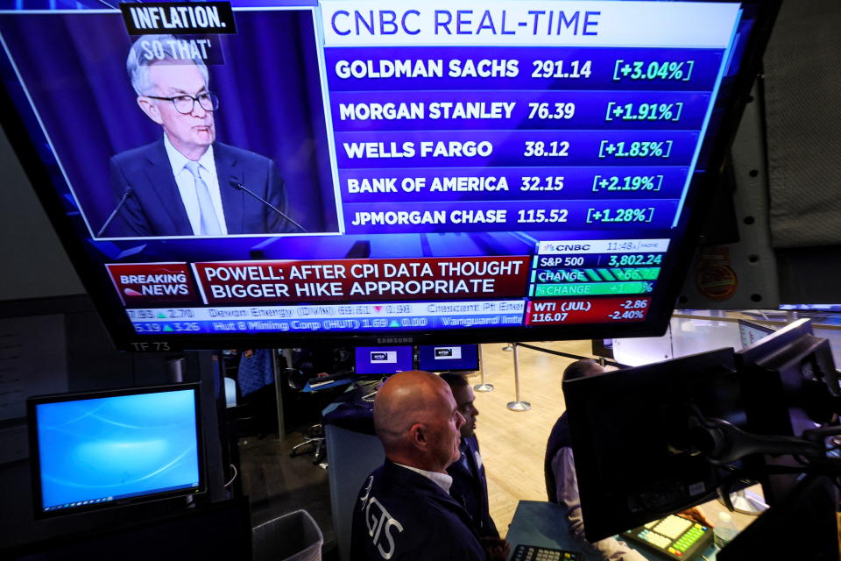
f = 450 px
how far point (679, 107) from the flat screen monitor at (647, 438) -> 69.5cm.
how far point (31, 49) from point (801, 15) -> 154.4cm.
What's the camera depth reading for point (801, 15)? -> 94.7cm.
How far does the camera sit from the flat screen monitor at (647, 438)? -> 96.6cm.
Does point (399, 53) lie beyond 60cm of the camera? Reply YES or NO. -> YES.
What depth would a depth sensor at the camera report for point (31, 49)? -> 85.2cm.
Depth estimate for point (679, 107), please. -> 91.8cm.
